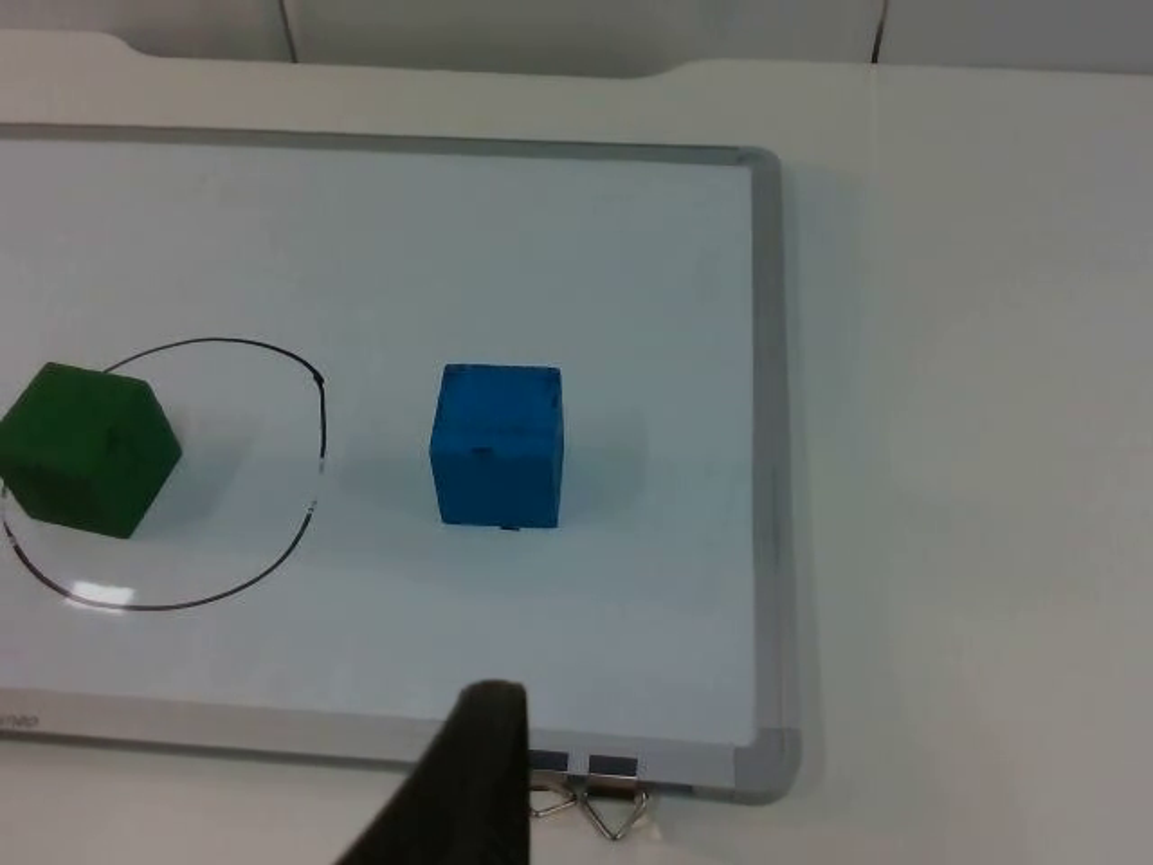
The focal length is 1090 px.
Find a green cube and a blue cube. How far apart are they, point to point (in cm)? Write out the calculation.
Green cube: pixel (90, 449), depth ~ 43.8 cm
Blue cube: pixel (498, 427), depth ~ 43.4 cm
Difference across the image ~ 16.1 cm
Depth difference = 43.8 - 43.4 = 0.4 cm
Straight-line distance = sqrt(difference across the image**2 + depth difference**2) = sqrt(16.1**2 + 0.4**2) = 16.1 cm
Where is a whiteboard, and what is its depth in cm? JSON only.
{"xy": [290, 287], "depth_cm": 57.4}
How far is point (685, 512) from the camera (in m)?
0.47
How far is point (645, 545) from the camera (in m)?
0.46
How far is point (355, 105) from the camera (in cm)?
69.6
